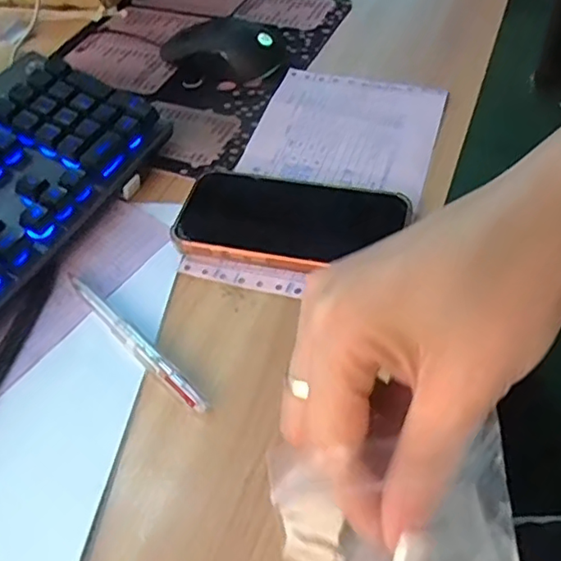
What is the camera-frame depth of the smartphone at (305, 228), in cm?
39.3
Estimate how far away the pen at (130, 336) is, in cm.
34.5
